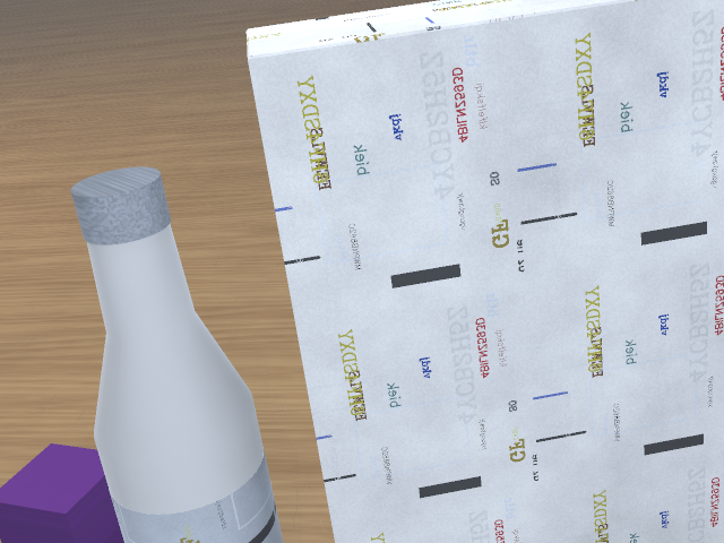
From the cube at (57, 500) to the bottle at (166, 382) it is 0.18 m.
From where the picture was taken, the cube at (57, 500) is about 0.47 m away.
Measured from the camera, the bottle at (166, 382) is 0.33 m away.
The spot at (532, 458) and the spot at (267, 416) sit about 0.29 m from each other.
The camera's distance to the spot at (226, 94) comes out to 1.52 m.
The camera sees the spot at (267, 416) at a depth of 0.61 m.
